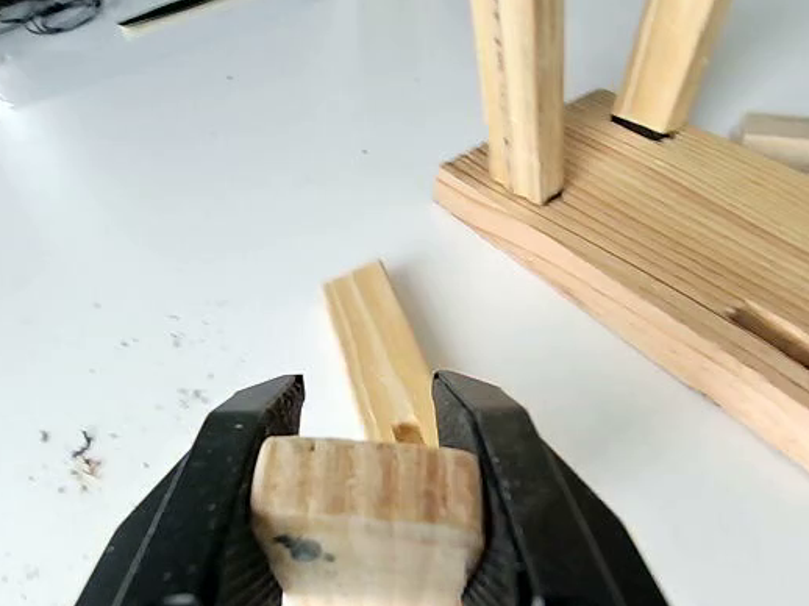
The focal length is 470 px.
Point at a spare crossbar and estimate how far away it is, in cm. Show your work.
Position in the image: (366, 536)
Edge pixels: (269, 563), (478, 556)
Size in the image = sqrt((478 - 269)**2 + (563 - 556)**2) = 209 px
Actual size ~ 3.1 cm
Distance = focal length * actual size / size in the image = 470 * 3.1 / 209 = 7.0 cm
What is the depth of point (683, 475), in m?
0.180
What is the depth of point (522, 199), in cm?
24.6
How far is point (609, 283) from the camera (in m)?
0.210
